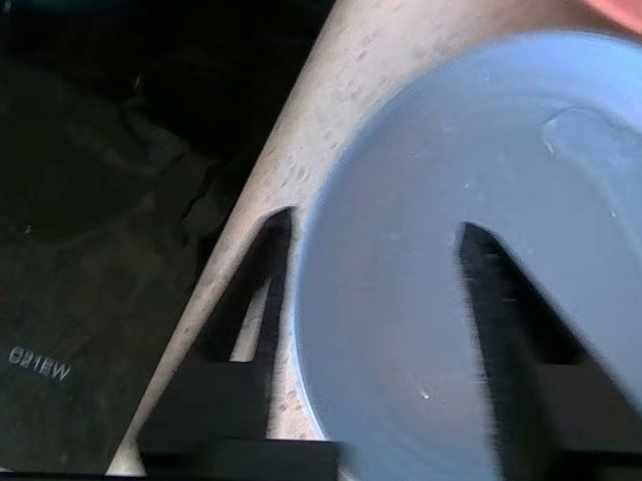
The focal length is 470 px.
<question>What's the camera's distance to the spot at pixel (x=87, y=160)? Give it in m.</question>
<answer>0.174</answer>
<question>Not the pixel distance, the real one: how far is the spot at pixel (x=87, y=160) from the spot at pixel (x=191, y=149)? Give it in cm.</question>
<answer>3.7</answer>
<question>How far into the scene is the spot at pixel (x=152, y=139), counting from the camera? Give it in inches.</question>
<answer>7.0</answer>
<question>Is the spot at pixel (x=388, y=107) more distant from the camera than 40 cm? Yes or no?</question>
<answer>No.</answer>
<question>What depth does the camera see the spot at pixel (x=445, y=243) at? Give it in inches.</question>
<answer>7.8</answer>
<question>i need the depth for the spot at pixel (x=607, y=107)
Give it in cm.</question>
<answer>19.3</answer>
